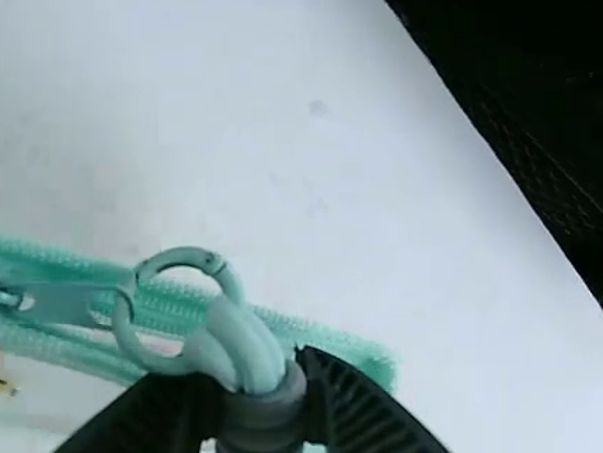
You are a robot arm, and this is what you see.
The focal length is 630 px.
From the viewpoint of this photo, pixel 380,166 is 38cm away.
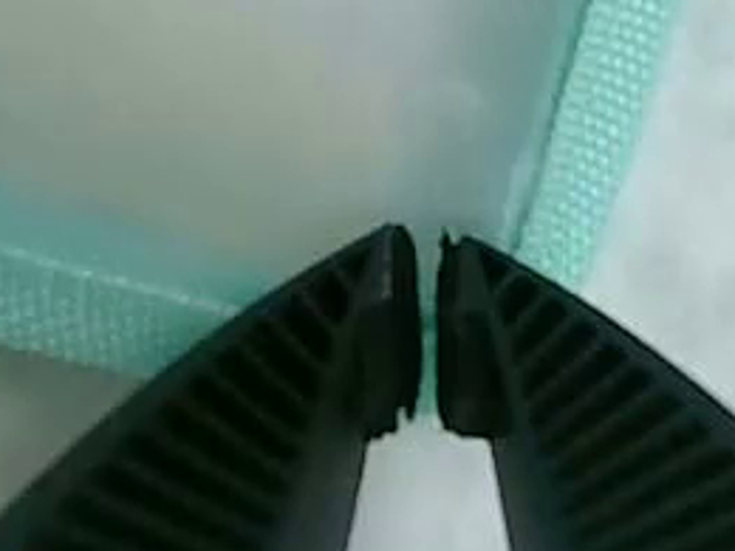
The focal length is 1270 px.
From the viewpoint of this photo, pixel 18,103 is 14cm away.
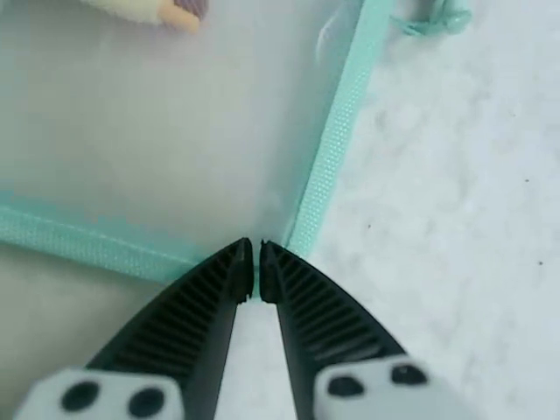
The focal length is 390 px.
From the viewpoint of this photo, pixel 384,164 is 15cm away.
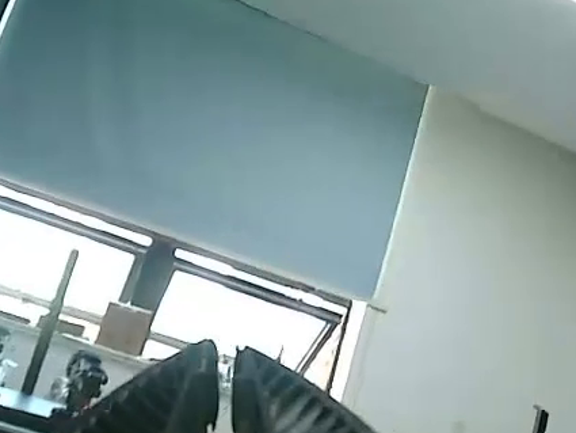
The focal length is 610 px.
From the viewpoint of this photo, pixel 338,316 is 252cm away.
